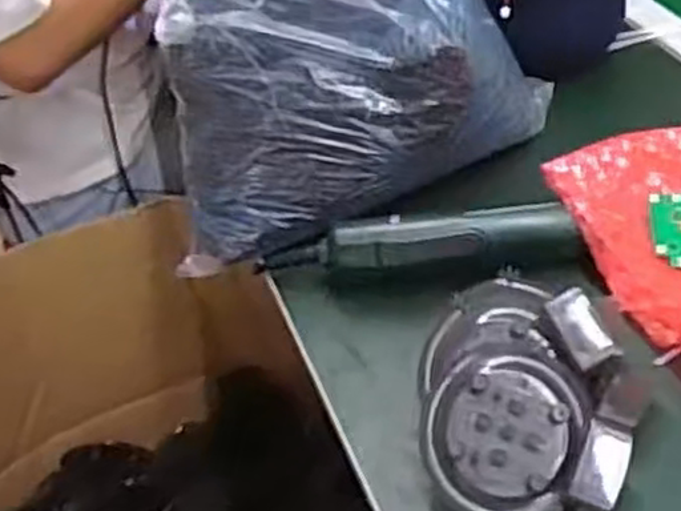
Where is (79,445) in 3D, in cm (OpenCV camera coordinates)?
(-26.6, 19.3, 102.3)

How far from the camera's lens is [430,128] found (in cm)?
61.9

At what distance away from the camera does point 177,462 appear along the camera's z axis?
1.03 m

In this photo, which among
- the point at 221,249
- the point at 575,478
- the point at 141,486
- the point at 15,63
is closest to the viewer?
the point at 575,478

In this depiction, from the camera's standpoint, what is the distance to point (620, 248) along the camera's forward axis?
561 mm

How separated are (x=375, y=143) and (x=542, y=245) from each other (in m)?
0.13

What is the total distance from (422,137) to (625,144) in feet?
0.44

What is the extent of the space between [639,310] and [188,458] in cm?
61.3

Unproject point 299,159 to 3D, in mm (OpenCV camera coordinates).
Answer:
(-26, -65, 624)

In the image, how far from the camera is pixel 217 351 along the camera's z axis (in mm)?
1027

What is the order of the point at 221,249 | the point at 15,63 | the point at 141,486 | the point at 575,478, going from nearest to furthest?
the point at 575,478 → the point at 221,249 → the point at 15,63 → the point at 141,486

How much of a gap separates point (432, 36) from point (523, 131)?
142mm

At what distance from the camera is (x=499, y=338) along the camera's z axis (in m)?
0.51

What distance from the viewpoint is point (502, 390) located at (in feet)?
1.62

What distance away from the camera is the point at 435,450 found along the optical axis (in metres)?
0.49

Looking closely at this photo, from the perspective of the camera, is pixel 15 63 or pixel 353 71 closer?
pixel 353 71

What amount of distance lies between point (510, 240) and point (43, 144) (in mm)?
618

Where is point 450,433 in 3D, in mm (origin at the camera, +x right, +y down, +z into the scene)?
(57, 92, 487)

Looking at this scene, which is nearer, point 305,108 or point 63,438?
point 305,108

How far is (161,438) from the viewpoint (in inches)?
40.77

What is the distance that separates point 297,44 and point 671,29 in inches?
14.64

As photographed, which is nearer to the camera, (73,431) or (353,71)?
(353,71)

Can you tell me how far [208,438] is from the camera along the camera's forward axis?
104.2 centimetres
